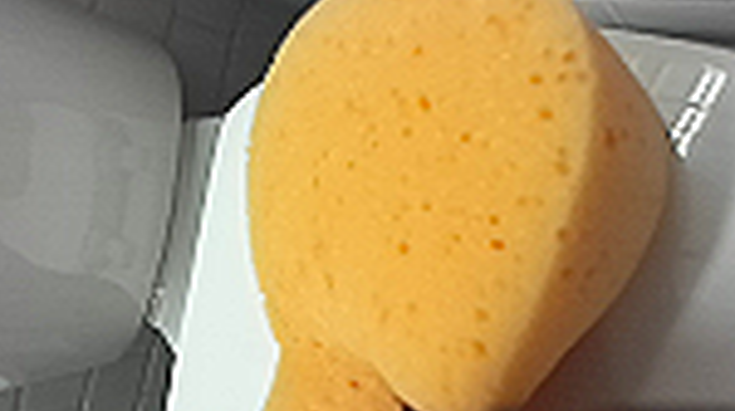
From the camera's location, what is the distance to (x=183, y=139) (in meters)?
0.41

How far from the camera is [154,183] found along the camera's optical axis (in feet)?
1.29

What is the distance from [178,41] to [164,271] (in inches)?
11.66

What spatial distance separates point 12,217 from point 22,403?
1.291 ft

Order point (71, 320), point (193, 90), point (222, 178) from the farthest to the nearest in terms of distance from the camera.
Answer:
point (193, 90)
point (71, 320)
point (222, 178)

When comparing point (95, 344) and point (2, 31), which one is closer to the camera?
point (2, 31)

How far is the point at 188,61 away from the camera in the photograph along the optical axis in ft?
1.80

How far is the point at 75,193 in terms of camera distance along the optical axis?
0.35m

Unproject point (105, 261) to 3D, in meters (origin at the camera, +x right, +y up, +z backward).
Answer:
(-0.236, -0.051, -0.384)

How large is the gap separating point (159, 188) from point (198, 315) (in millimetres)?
147

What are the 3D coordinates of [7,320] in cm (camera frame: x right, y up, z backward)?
(-29.8, -9.5, -35.2)

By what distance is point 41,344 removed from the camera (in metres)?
0.38

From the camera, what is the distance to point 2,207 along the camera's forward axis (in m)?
0.33

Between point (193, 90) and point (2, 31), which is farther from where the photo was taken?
point (193, 90)

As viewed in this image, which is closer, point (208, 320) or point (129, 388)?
point (208, 320)

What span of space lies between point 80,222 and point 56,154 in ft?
0.20

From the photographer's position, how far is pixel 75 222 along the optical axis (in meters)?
0.36

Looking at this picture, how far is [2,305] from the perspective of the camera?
1.131 feet

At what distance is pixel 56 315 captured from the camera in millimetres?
376

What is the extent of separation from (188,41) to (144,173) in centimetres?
23.8

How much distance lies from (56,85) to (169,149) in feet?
0.32

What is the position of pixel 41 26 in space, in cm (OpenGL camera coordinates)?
(-26.1, 14.3, -34.3)

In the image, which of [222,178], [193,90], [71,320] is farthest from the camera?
[193,90]
